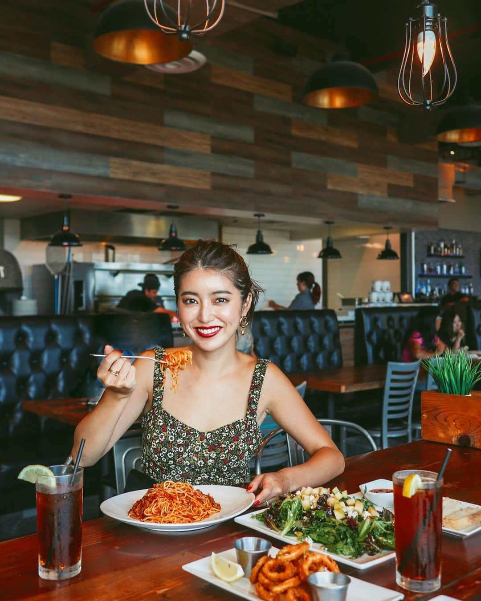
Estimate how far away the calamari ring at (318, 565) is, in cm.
96.3
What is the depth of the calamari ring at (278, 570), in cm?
97.5
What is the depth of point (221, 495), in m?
1.332
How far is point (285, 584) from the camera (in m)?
0.941
